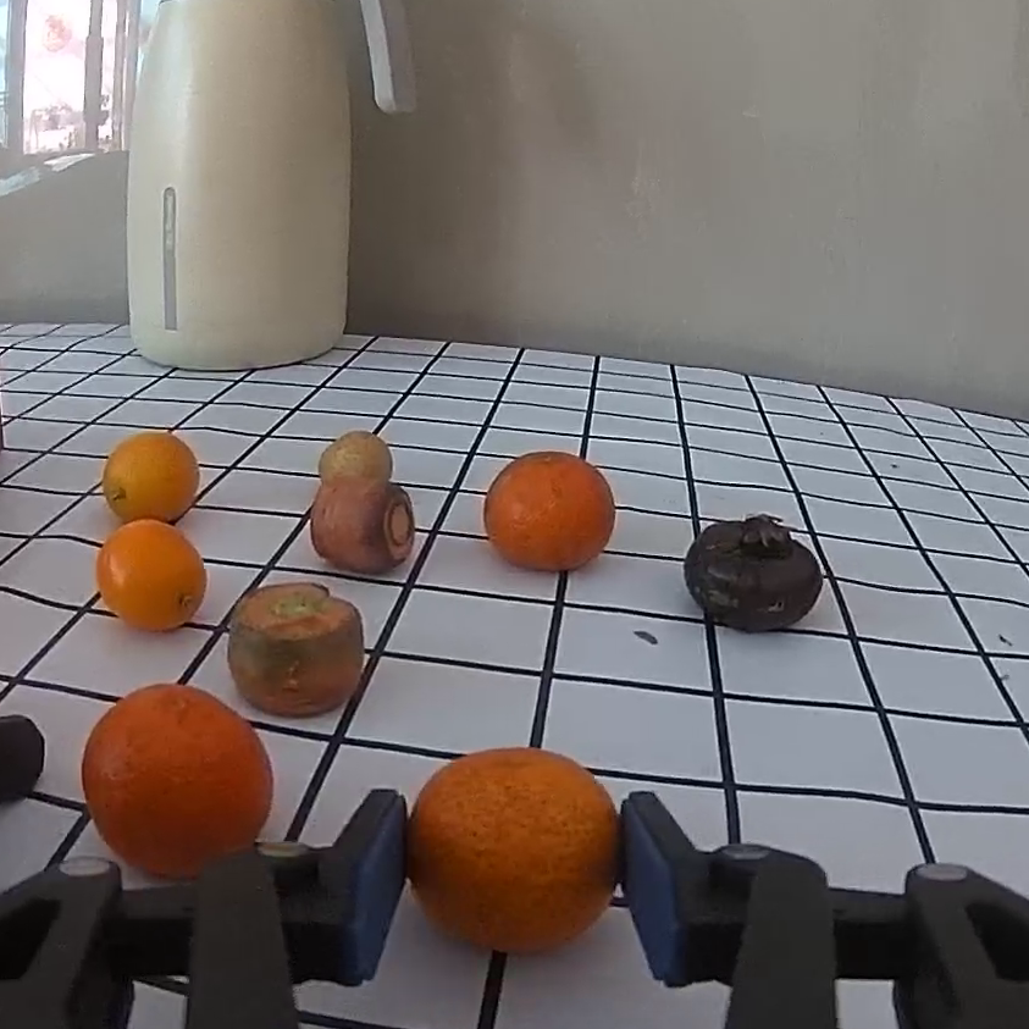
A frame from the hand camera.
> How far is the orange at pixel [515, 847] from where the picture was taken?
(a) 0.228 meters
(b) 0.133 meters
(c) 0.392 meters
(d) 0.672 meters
(b) 0.133 meters
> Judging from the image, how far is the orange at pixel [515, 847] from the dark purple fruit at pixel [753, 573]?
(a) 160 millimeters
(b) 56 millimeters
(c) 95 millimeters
(a) 160 millimeters
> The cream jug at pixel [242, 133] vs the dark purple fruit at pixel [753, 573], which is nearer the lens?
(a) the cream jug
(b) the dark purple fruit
(b) the dark purple fruit
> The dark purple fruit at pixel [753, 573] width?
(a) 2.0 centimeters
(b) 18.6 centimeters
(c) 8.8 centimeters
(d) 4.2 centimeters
(d) 4.2 centimeters
